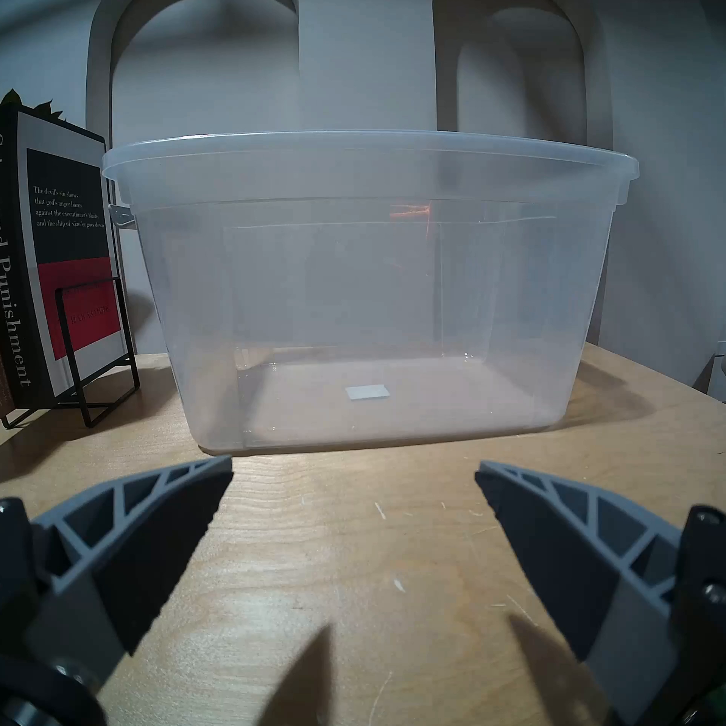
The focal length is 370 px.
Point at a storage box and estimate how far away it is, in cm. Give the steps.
Location: (367, 300)
Edge pixels: (368, 131), (384, 445)
Size in the image = √((384 − 368)² + (445 − 131)²) = 314 px
True size ≈ 22.5 cm
Depth = focal length × true size / size in the image = 370 × 22.5 / 314 = 26.5 cm
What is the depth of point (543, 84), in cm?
142.9
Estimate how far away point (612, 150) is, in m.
1.354
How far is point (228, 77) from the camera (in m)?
1.305
